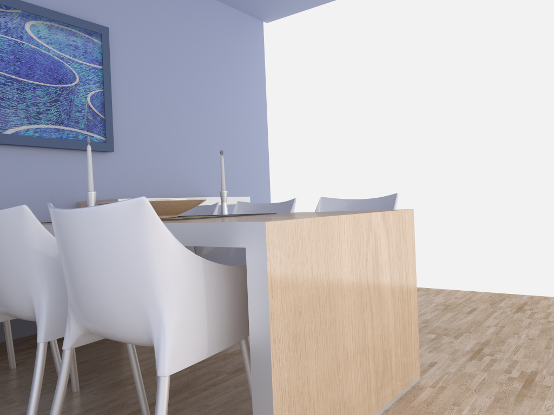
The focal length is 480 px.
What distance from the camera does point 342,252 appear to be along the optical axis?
4.96 ft

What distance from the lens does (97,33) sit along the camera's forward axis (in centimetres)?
340

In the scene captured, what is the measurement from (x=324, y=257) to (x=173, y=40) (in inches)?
127

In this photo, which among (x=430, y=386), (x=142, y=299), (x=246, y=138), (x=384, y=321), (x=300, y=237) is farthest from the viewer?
(x=246, y=138)

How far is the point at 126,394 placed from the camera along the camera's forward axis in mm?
1990

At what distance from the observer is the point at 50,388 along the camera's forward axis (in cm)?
209

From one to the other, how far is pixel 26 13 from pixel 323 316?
2792 millimetres

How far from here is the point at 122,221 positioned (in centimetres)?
113

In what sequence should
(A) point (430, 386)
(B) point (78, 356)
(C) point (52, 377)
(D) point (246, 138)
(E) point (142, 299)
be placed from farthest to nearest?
(D) point (246, 138)
(B) point (78, 356)
(C) point (52, 377)
(A) point (430, 386)
(E) point (142, 299)

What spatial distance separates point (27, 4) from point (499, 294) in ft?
12.7

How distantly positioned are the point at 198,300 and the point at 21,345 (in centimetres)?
211

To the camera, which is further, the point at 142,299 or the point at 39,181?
the point at 39,181

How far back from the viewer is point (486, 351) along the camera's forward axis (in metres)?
2.34

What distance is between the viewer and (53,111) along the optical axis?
123 inches

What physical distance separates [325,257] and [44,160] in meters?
2.43

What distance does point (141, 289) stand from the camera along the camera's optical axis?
3.79 feet

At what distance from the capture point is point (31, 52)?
3.02m

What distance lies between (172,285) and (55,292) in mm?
573

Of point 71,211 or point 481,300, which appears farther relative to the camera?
point 481,300

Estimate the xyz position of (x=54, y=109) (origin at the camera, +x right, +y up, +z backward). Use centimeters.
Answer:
(-145, 64, -313)

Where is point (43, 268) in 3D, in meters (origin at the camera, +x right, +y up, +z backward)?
(-0.73, -0.19, -1.50)

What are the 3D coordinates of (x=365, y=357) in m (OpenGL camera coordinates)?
(0.30, -0.51, -1.62)
